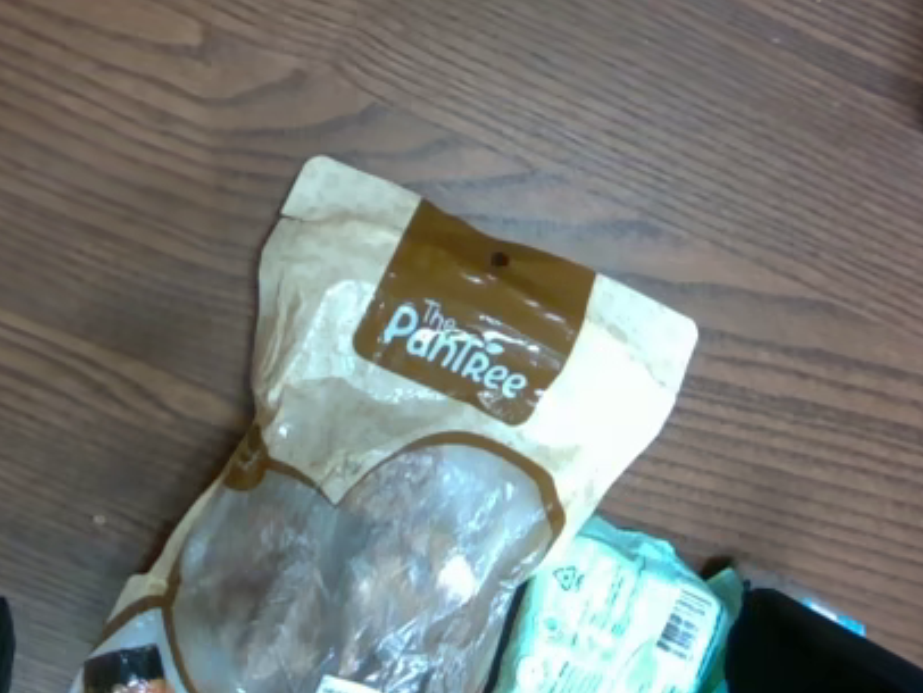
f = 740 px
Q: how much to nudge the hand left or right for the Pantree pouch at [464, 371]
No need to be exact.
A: 4 cm right
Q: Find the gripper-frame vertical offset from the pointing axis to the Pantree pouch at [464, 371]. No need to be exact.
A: 4 cm down
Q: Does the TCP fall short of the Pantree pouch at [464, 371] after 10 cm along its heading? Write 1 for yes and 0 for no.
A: 1
